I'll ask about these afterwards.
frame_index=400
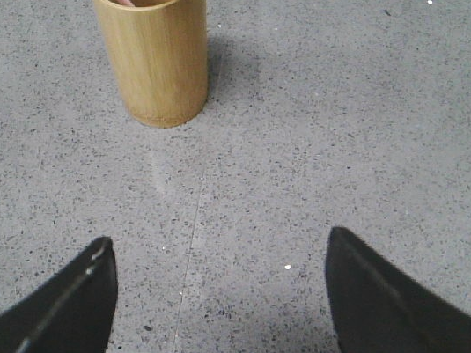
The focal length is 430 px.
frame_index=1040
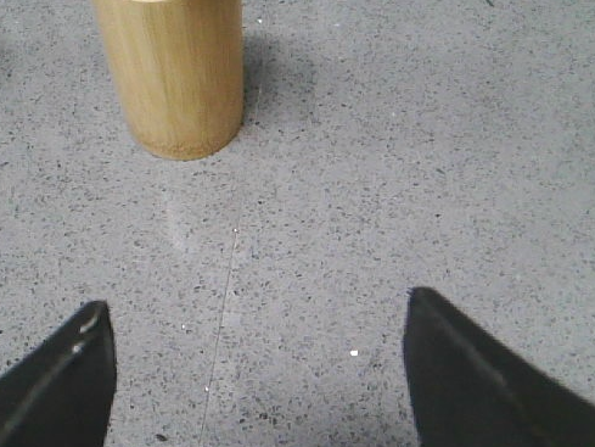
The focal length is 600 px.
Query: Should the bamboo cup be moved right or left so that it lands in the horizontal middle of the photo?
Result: Right
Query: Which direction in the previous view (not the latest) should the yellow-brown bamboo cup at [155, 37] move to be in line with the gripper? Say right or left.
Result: Right
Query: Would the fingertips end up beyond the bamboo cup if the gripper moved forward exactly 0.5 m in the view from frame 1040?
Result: Yes
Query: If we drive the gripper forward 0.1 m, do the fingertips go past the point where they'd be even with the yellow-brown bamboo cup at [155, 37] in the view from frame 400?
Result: No
